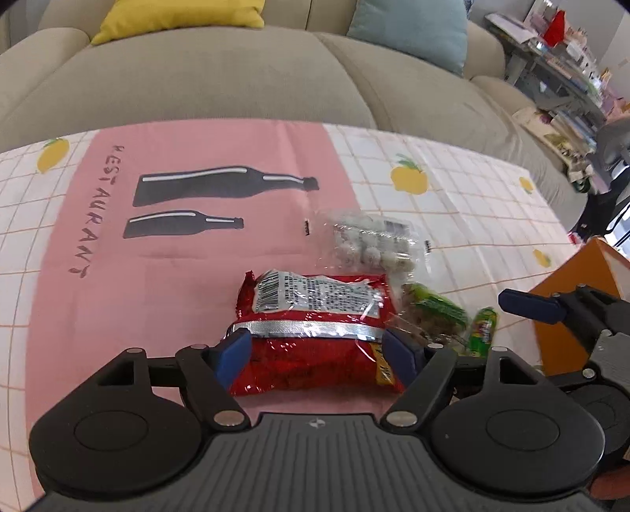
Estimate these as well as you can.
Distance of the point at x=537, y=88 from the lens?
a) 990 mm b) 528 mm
a

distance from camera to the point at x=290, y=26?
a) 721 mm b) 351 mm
a

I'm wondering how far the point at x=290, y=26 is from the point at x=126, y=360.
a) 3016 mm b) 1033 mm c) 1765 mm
b

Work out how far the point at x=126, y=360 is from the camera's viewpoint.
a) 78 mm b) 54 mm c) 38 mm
a

